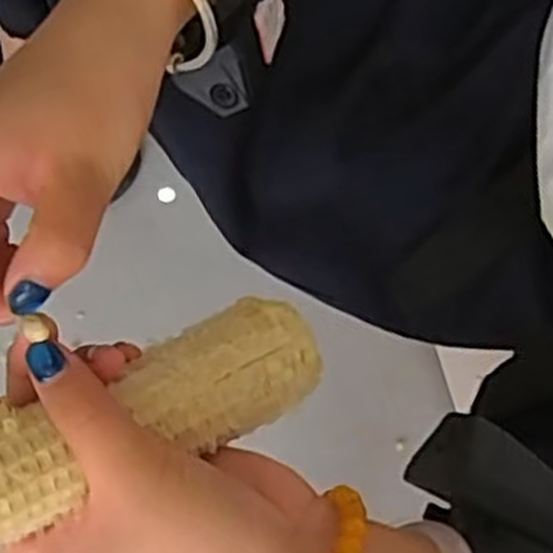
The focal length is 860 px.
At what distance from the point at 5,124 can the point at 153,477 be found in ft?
0.365

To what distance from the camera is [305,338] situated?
31.1cm

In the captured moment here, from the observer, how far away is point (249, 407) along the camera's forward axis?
29.2 centimetres

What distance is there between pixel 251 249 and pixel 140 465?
282 mm

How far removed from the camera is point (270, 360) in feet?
0.984

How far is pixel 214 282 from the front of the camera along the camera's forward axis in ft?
3.034

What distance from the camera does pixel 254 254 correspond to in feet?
1.710

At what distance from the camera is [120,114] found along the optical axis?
0.876 feet

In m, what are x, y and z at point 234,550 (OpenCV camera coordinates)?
(-0.012, 0.078, 0.243)

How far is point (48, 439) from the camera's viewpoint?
0.251 metres

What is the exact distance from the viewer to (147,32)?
0.274 meters

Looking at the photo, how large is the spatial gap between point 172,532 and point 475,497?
10.5 cm

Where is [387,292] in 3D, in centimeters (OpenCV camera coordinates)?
(6.3, 1.1, 52.7)

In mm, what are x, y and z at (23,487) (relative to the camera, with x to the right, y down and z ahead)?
(-74, 62, 243)

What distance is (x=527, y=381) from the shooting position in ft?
1.589
